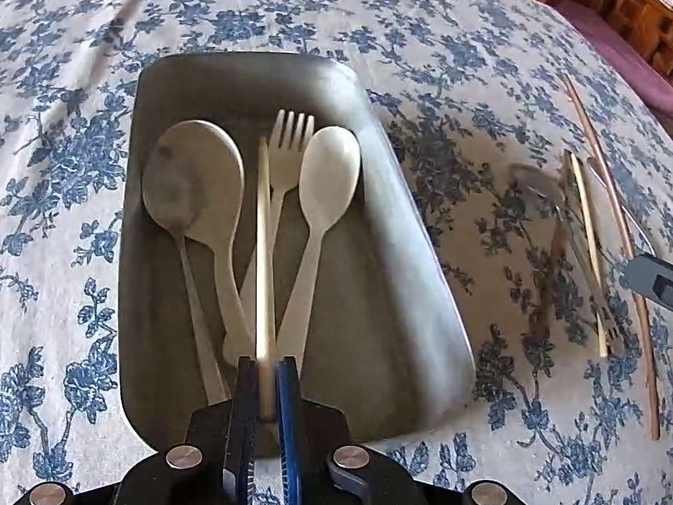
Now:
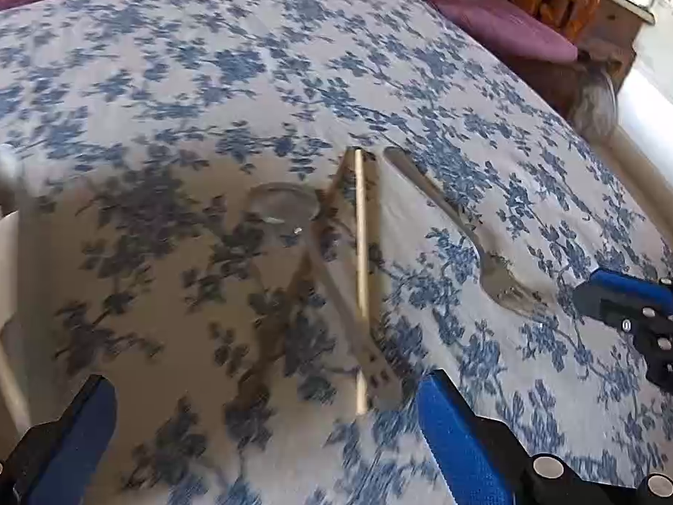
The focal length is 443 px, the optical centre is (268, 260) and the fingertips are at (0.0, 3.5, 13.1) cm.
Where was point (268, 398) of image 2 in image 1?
[549, 335]
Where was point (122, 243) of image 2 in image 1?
[420, 183]
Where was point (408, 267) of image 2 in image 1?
[615, 255]
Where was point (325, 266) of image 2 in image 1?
[573, 239]
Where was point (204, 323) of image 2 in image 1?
[500, 266]
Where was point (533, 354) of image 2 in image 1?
out of view
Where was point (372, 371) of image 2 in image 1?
[608, 326]
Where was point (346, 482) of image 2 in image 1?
[595, 409]
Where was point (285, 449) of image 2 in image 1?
[561, 378]
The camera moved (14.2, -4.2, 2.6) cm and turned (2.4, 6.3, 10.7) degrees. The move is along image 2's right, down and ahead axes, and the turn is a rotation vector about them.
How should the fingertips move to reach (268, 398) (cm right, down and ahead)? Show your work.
Same point in image 1: (549, 335)
Lens distortion: too large to triangulate
Depth by eye: about 20.3 cm
Right of the camera: about 0.0 cm
Down from the camera: about 6.5 cm
From the fingertips = (right, down, depth) - fingertips = (0.0, 6.5, 20.3) - (0.0, 3.5, 13.1) = (0.0, 3.0, 7.2) cm
Between the fingers? no
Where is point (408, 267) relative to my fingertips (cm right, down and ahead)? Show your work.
Same point in image 1: (615, 255)
Lens distortion: too large to triangulate
Depth by eye: about 25.7 cm
Right of the camera: about 8.4 cm
Down from the camera: about 0.4 cm
From the fingertips = (right, down, depth) - fingertips = (8.4, 0.4, 25.7) - (0.0, 3.5, 13.1) = (8.4, -3.1, 12.6) cm
Between the fingers? no
